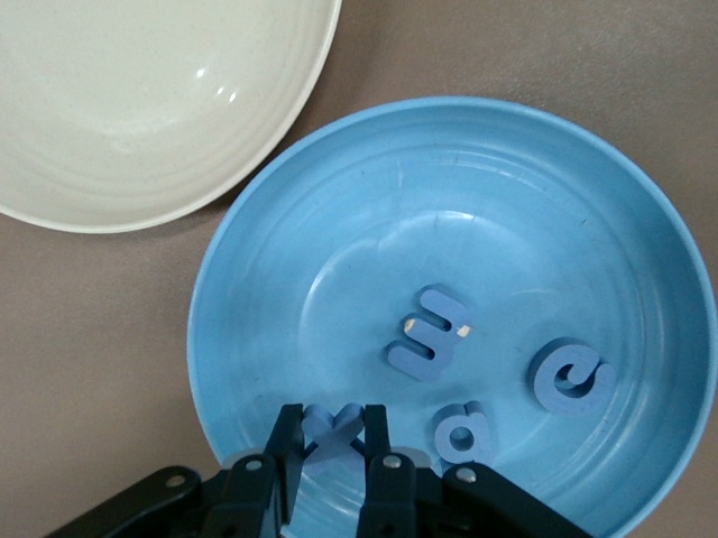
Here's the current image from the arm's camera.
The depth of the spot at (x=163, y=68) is 179 millimetres.
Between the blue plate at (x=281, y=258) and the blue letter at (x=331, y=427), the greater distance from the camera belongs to the blue plate.
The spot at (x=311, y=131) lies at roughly 181 millimetres from the camera.
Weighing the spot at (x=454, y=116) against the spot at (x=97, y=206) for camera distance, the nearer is the spot at (x=454, y=116).
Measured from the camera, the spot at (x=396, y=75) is 174 millimetres away.
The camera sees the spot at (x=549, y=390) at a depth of 178 millimetres.
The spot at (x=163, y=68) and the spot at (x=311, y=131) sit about 67 millimetres from each other.
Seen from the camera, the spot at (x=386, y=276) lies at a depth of 184 millimetres.
